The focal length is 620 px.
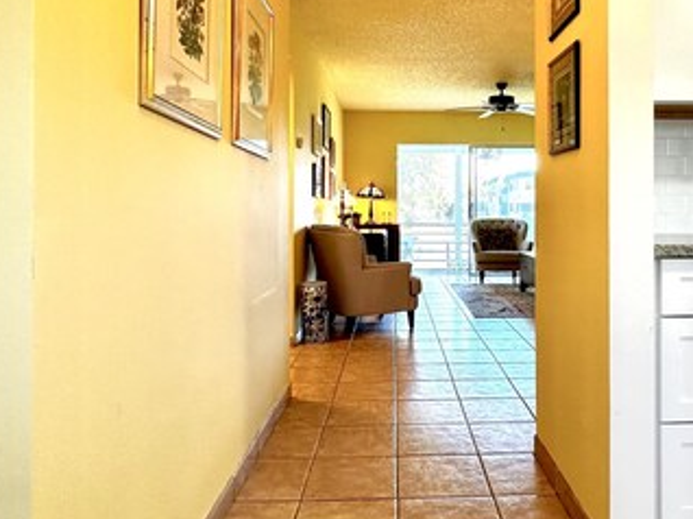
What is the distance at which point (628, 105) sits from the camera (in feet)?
5.33

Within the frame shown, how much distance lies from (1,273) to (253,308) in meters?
1.60

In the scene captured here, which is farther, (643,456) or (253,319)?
(253,319)

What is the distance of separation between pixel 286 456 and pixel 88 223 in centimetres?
176

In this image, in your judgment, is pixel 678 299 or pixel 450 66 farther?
pixel 450 66

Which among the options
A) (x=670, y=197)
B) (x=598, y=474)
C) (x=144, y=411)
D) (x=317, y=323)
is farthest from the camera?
(x=317, y=323)

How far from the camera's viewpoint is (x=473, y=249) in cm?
888

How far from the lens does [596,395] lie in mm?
1823

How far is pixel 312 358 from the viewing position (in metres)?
4.47

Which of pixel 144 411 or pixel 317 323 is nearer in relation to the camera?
pixel 144 411

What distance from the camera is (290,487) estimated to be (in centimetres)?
244

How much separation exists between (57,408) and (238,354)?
1.25 metres

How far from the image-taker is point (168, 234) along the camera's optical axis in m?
1.67

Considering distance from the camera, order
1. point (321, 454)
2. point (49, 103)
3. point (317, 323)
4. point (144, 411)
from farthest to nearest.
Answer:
point (317, 323) → point (321, 454) → point (144, 411) → point (49, 103)

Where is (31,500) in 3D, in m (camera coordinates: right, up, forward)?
(-0.49, -0.38, 1.10)

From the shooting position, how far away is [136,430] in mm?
1498

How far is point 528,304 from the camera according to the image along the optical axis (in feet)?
21.6

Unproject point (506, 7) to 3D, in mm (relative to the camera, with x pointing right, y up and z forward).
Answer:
(1210, 1893, 4416)

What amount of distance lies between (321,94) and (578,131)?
4.54m

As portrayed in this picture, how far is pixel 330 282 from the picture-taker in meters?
5.19

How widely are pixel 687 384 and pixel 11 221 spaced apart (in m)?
1.74

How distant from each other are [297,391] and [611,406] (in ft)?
7.37

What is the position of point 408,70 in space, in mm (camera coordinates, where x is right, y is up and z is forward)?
(691, 2040, 6518)
